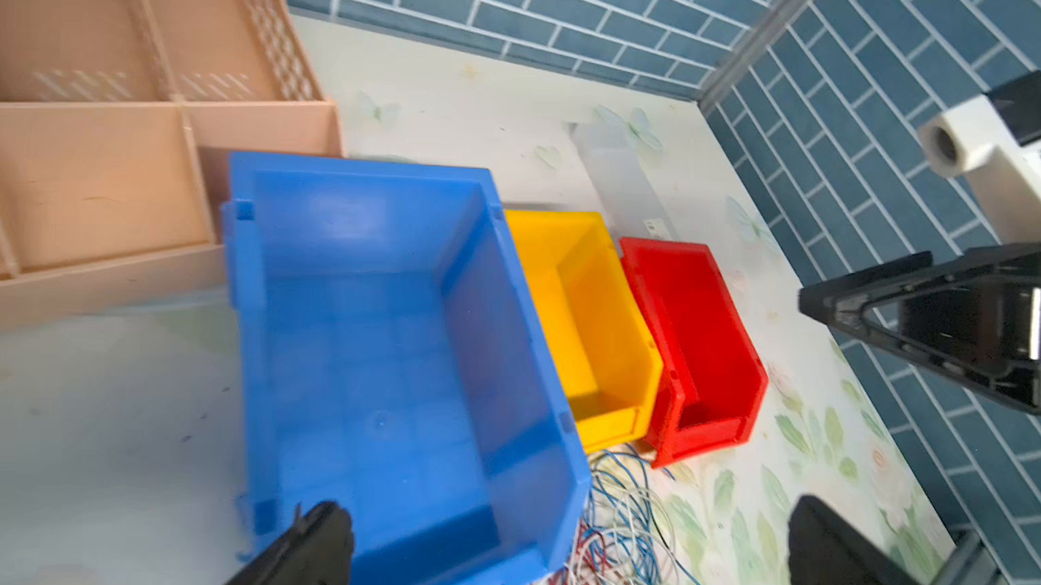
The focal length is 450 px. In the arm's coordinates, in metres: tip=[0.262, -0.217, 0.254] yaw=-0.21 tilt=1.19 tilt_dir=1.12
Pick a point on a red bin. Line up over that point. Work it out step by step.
Red bin: pixel (714, 375)
Spot straight below the gripper: (355, 582)
Gap right in the picture ≈ 0.286 m
Gap up in the picture ≈ 0.162 m
Picture right, in the arm's axes = (cos(yaw), sin(yaw)) = (cos(-0.21), sin(-0.21)) = (0.978, -0.208)
Picture up, in the arm's axes = (-sin(yaw), cos(yaw)) = (0.208, 0.978)
Move = gap right · picture right + gap up · picture up = 0.286 · (0.978, -0.208) + 0.162 · (0.208, 0.978) = (0.313, 0.099) m
Target = tip + move = (0.262, -0.217) + (0.313, 0.099) = (0.575, -0.118) m
Length of the move = √(0.313² + 0.099²) = 0.328 m
Lined up to begin with (within 0.02 m)? 0.328 ≥ 0.02, so no
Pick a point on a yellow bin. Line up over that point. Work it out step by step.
Yellow bin: pixel (597, 332)
Spot straight below the gripper: (355, 582)
Gap right in the picture ≈ 0.154 m
Gap up in the picture ≈ 0.175 m
Picture right, in the arm's axes = (cos(yaw), sin(yaw)) = (cos(-0.21), sin(-0.21)) = (0.978, -0.208)
Picture up, in the arm's axes = (-sin(yaw), cos(yaw)) = (0.208, 0.978)
Move = gap right · picture right + gap up · picture up = 0.154 · (0.978, -0.208) + 0.175 · (0.208, 0.978) = (0.187, 0.139) m
Target = tip + move = (0.262, -0.217) + (0.187, 0.139) = (0.449, -0.078) m
Length of the move = √(0.187² + 0.139²) = 0.233 m
Lined up to begin with (within 0.02 m)? 0.233 ≥ 0.02, so no
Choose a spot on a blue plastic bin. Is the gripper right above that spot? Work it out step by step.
Blue plastic bin: pixel (412, 417)
Spot straight below the gripper: (355, 582)
Gap right in the picture ≈ 0.014 m
Gap up in the picture ≈ 0.090 m
Picture right, in the arm's axes = (cos(yaw), sin(yaw)) = (cos(-0.21), sin(-0.21)) = (0.978, -0.208)
Picture up, in the arm's axes = (-sin(yaw), cos(yaw)) = (0.208, 0.978)
Move = gap right · picture right + gap up · picture up = 0.014 · (0.978, -0.208) + 0.090 · (0.208, 0.978) = (0.032, 0.085) m
Target = tip + move = (0.262, -0.217) + (0.032, 0.085) = (0.294, -0.132) m
Length of the move = √(0.032² + 0.085²) = 0.091 m
Lined up (within 0.02 m)? 0.091 ≥ 0.02, so no
